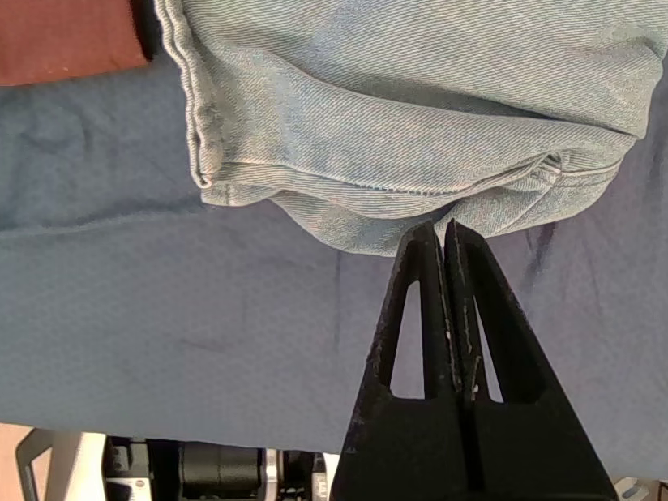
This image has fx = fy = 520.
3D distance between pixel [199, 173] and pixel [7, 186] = 15cm.
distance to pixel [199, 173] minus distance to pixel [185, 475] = -64cm.
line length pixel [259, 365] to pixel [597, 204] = 25cm.
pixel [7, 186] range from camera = 33cm.
